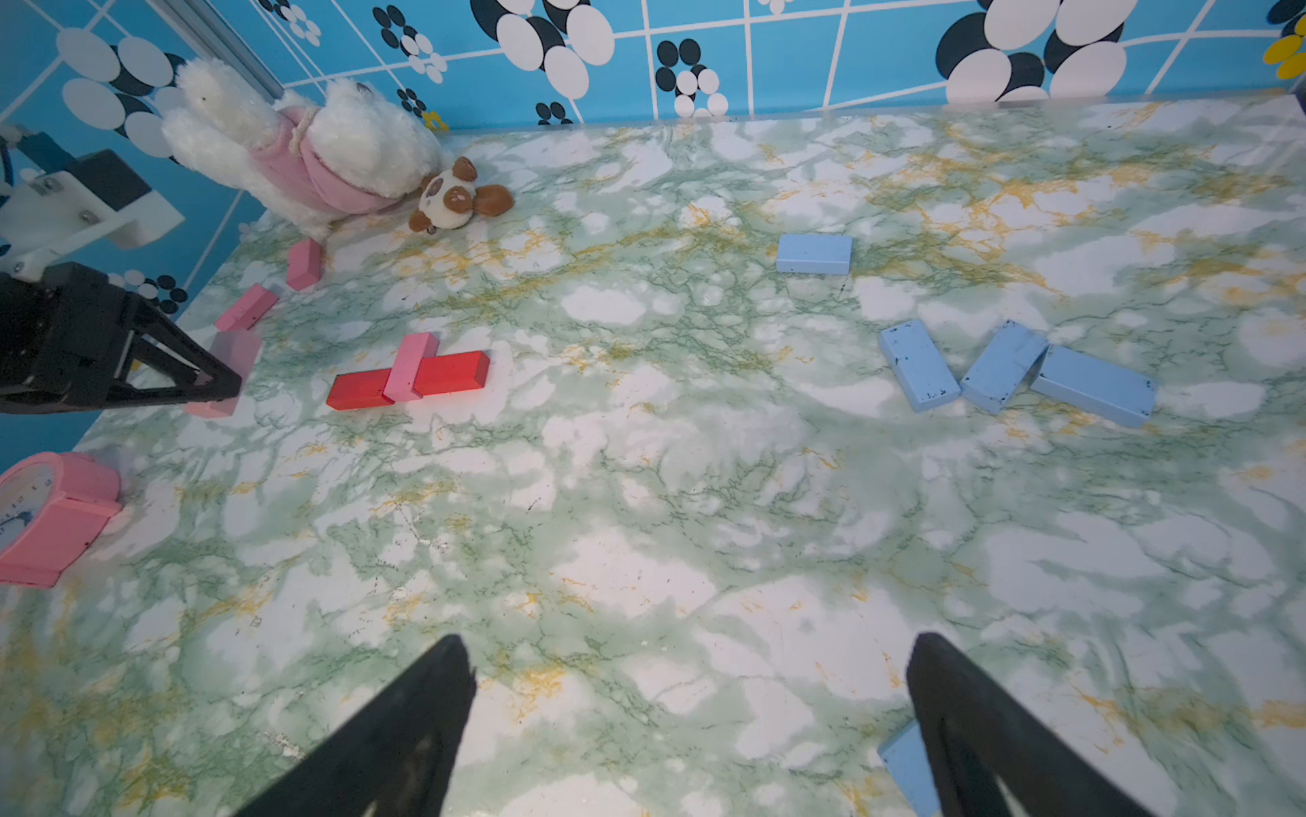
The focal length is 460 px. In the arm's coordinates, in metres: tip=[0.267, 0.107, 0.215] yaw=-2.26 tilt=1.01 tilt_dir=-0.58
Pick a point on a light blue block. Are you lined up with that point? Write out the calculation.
Light blue block: at (1013, 350)
Where the gripper would land if lowered vertically: (738, 679)
Error right in the image: about 0.198 m
Error up in the image: about 0.184 m
Image right, in the arm's axes = (cos(yaw), sin(yaw)) = (cos(-2.26), sin(-2.26)) = (-0.636, -0.772)
Image up, in the arm's axes = (-sin(yaw), cos(yaw)) = (0.772, -0.636)
Move = error right * image right + error up * image up = 0.198 * (-0.636, -0.772) + 0.184 * (0.772, -0.636) = (0.016, -0.270) m
Target = tip + move = (0.267, 0.107) + (0.016, -0.270) = (0.283, -0.163) m
Distance to move = sqrt(0.016^2 + (-0.270)^2) = 0.270 m
Lined up (within 0.02 m)? 0.270 >= 0.02, so no
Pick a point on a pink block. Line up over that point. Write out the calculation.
Pink block: at (419, 344)
Where the gripper would land if lowered vertically: (738, 679)
Error right in the image: about -0.282 m
Error up in the image: about 0.250 m
Image right, in the arm's axes = (cos(yaw), sin(yaw)) = (cos(-2.26), sin(-2.26)) = (-0.636, -0.772)
Image up, in the arm's axes = (-sin(yaw), cos(yaw)) = (0.772, -0.636)
Move = error right * image right + error up * image up = -0.282 * (-0.636, -0.772) + 0.250 * (0.772, -0.636) = (0.372, 0.059) m
Target = tip + move = (0.267, 0.107) + (0.372, 0.059) = (0.639, 0.166) m
Distance to move = sqrt(0.372^2 + 0.059^2) = 0.377 m
Lined up before moving (within 0.02 m)? 0.377 >= 0.02, so no
